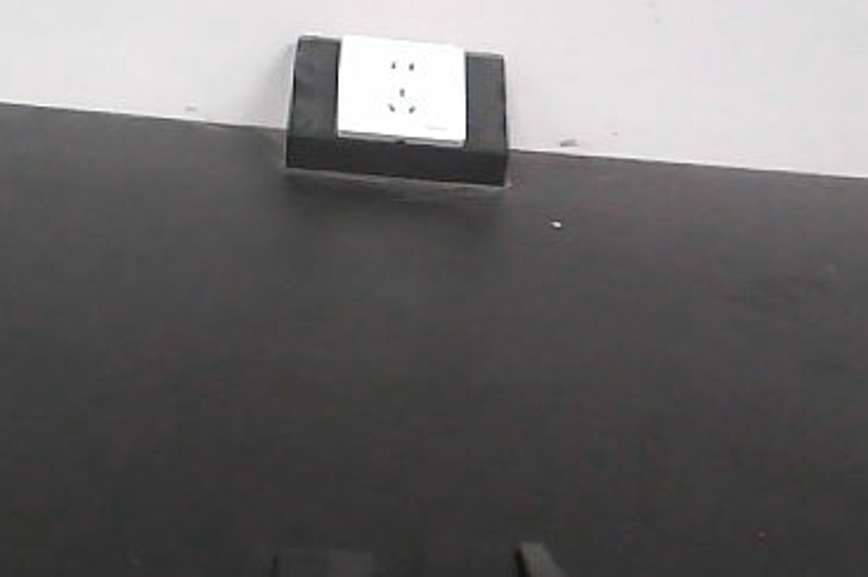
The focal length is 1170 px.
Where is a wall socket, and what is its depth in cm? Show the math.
Location: (403, 93)
Edge pixels: (339, 85), (464, 95)
Apparent span = √((464 − 339)² + (95 − 85)²) = 125 px
True span ≈ 8.4 cm
Distance = focal length × true span / apparent span = 1170 × 8.4 / 125 = 78.6 cm
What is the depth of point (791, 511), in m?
0.454
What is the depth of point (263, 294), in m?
0.585
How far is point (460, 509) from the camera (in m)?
0.433
